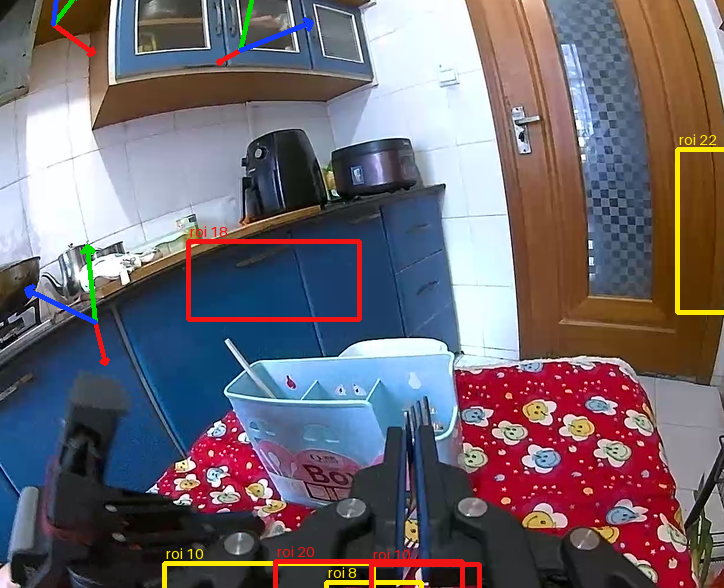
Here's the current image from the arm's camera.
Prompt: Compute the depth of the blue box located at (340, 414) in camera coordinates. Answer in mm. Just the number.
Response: 242

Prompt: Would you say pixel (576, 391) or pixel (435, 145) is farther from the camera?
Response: pixel (435, 145)

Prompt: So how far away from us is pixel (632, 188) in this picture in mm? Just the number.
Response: 955

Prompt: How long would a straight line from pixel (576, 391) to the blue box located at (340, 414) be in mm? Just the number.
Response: 294

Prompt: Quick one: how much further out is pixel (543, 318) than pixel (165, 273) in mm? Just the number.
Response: 665

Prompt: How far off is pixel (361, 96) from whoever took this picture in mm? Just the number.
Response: 1509

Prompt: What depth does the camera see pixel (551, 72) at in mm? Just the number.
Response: 975

